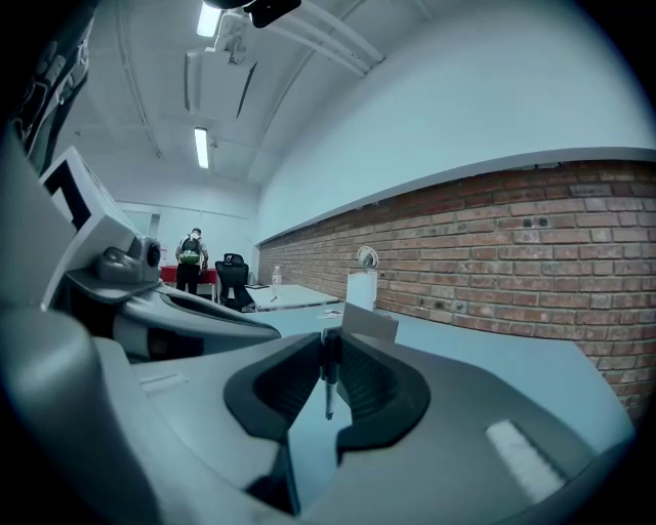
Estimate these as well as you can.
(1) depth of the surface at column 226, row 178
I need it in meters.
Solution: 3.24 m
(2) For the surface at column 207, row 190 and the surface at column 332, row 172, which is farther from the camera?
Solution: the surface at column 207, row 190
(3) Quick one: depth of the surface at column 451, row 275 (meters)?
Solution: 0.57 m
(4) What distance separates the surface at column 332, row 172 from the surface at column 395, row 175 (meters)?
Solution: 0.60 m
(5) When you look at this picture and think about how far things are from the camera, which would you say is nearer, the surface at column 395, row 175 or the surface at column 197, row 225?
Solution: the surface at column 395, row 175
